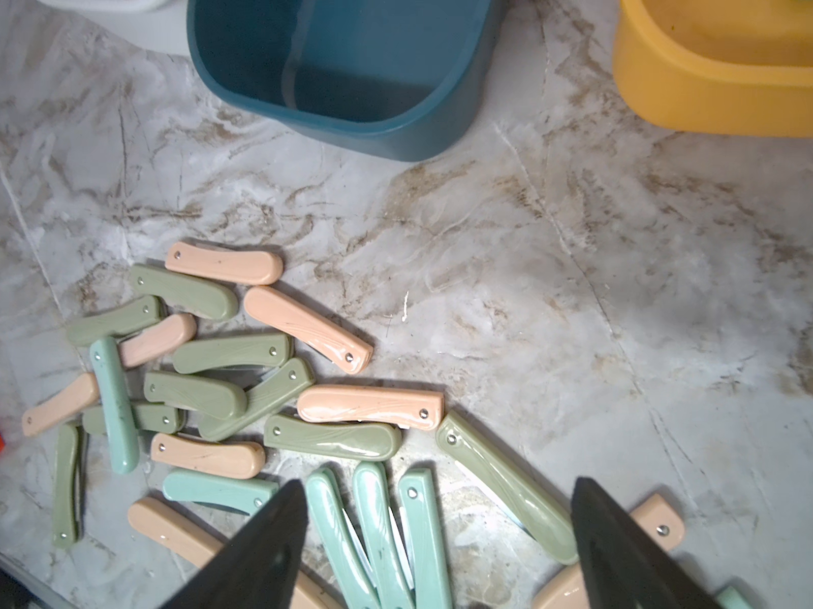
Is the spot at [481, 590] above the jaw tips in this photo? no
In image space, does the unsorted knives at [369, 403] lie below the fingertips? no
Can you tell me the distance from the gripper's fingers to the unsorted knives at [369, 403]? 12.7 cm
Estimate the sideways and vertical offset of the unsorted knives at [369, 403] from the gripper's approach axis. 4.6 cm to the left, then 6.0 cm down
